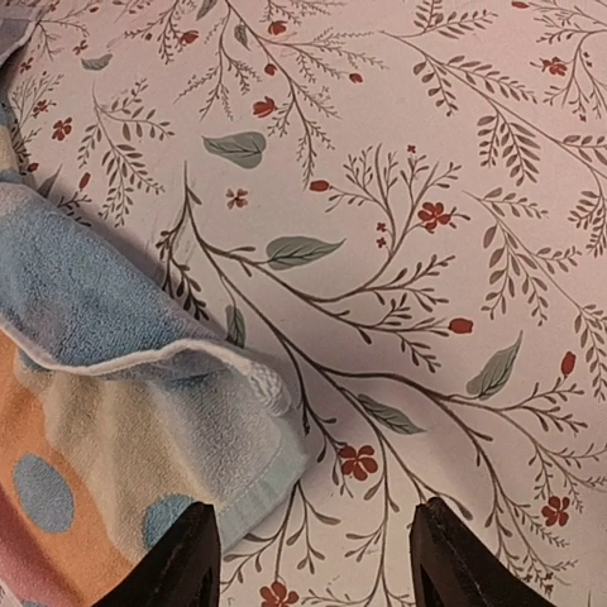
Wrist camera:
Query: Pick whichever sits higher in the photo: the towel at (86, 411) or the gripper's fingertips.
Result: the towel at (86, 411)
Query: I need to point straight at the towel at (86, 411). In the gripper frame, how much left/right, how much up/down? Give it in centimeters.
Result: 10.9 cm to the left and 4.1 cm down
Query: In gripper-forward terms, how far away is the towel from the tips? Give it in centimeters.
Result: 8.4 cm
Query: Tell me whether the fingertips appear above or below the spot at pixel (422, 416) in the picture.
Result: below
